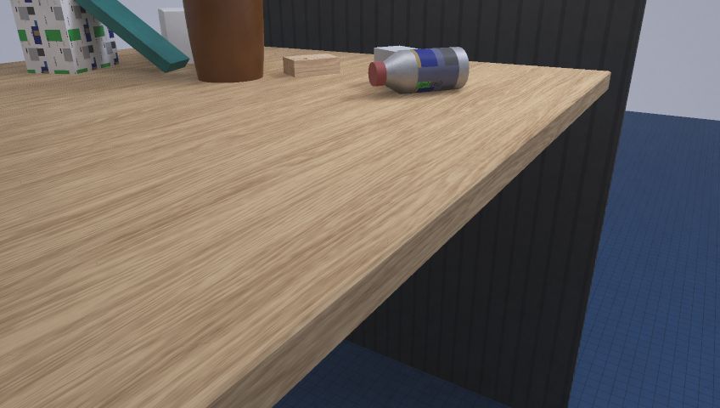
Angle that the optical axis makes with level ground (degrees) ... 23
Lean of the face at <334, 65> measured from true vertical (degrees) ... 0
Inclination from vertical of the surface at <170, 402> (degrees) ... 90
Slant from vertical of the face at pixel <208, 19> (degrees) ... 2
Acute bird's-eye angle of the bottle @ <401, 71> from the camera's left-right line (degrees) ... 21
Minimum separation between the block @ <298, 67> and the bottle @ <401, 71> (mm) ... 162
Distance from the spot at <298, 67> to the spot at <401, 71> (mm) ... 218
